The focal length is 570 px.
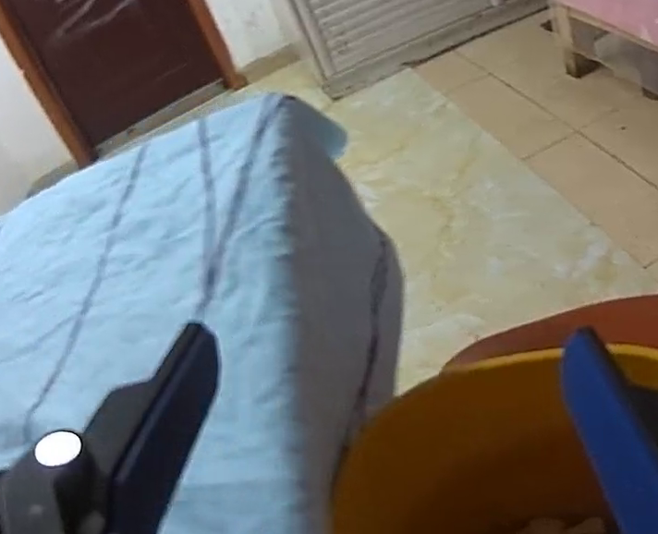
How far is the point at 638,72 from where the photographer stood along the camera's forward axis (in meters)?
1.383

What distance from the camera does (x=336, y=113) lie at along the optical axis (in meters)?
1.980

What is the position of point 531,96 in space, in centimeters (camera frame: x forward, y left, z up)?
(160.0, -61.5, 51.4)

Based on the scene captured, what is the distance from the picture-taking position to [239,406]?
0.202 meters

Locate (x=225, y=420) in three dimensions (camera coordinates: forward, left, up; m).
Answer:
(0.200, 0.038, -0.056)

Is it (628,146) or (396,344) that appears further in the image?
(628,146)

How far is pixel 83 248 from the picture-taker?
0.333 metres

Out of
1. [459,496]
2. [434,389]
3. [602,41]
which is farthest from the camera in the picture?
[602,41]

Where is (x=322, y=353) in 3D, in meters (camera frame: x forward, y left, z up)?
(0.244, 0.003, -0.037)

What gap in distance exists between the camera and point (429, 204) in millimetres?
1435

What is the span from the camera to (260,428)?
0.631 feet

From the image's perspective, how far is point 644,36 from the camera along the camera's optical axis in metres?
1.145

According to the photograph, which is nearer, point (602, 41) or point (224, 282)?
point (224, 282)

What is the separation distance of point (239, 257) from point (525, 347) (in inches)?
15.55

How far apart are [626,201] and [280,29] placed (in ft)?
5.700

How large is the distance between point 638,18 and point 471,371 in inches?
49.40

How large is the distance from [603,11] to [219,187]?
4.422 feet

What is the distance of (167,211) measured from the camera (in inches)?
12.41

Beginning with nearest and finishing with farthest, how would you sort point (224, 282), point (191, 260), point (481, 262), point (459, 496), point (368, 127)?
point (224, 282) → point (191, 260) → point (459, 496) → point (481, 262) → point (368, 127)

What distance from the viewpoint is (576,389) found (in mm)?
104

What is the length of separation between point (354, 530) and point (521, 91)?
1636 mm

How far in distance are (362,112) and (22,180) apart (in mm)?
1729

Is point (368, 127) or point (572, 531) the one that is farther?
point (368, 127)
